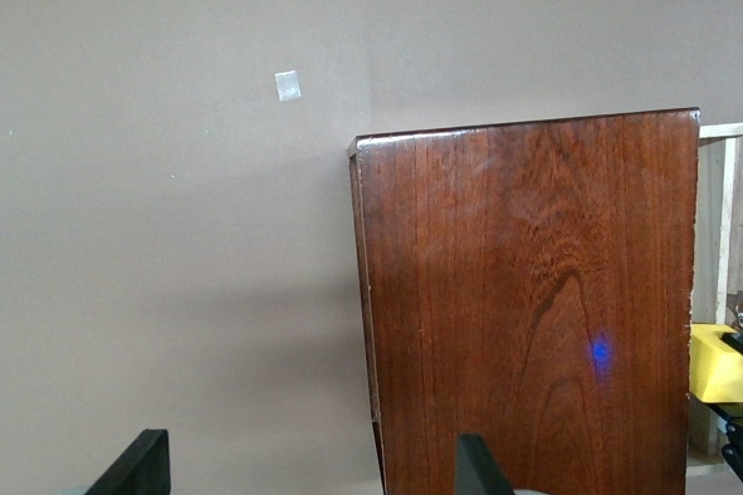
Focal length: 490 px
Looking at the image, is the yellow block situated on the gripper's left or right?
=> Right
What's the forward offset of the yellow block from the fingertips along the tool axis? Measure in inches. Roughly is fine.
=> ~9 in
